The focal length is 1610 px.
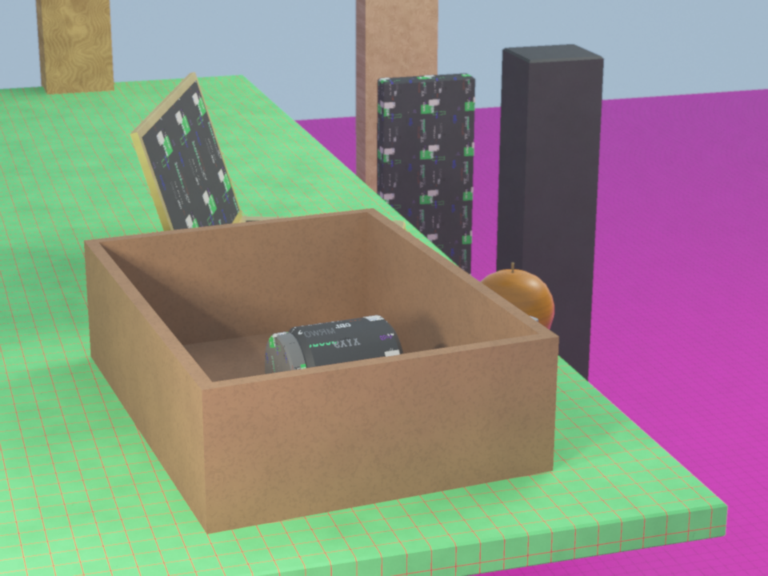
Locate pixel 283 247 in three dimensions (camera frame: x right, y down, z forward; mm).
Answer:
(-101, -41, 1619)

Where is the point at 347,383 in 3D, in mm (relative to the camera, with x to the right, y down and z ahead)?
(-28, 74, 1246)

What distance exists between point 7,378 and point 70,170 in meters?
0.764

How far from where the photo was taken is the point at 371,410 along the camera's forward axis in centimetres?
126.2

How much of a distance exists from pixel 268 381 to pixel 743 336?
283.4cm

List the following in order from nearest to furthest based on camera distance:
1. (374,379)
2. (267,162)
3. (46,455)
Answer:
1. (374,379)
2. (46,455)
3. (267,162)

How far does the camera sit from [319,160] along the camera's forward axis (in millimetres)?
2312

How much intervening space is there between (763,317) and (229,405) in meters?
2.997

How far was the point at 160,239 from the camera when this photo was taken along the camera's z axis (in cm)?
156.6

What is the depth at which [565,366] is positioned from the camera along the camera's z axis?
1.569 m

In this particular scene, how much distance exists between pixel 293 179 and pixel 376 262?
60.2 cm

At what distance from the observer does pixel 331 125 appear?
5937 mm

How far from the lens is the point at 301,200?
211.6 cm

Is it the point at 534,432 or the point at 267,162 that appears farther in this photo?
the point at 267,162

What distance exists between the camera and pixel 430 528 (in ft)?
4.100

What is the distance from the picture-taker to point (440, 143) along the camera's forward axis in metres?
3.062

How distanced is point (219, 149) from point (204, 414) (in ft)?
2.677

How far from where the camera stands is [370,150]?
3.824 metres

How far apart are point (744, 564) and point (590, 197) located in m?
0.698

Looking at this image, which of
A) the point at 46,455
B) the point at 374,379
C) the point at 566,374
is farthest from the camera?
the point at 566,374

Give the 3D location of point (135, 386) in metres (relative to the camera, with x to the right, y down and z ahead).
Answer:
(-0.217, 0.086, 1.412)

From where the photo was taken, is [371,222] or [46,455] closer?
[46,455]

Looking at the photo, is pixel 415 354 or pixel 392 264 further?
pixel 392 264
